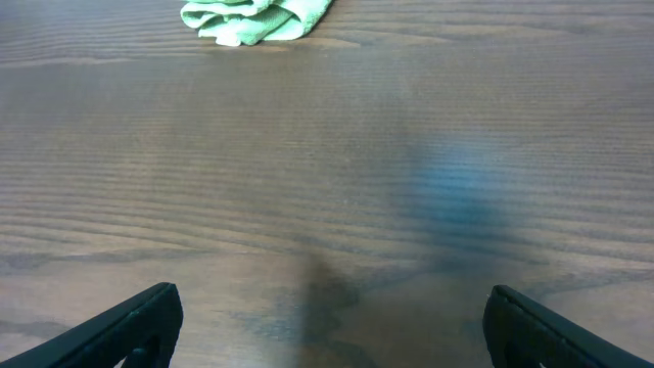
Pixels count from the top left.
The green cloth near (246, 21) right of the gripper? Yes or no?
no

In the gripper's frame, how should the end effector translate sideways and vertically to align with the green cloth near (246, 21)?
left: 0.071 meters, up: 0.073 meters

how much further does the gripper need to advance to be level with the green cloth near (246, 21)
0.245 meters

